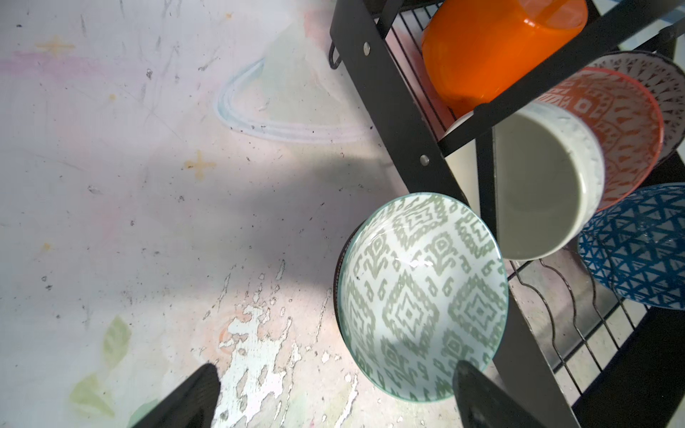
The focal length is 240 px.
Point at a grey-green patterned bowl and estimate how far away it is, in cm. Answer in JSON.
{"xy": [422, 302], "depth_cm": 18.1}
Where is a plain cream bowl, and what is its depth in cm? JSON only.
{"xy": [548, 150], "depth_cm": 14.0}
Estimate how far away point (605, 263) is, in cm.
24.0
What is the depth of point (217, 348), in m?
0.184
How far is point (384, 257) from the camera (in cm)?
18.6
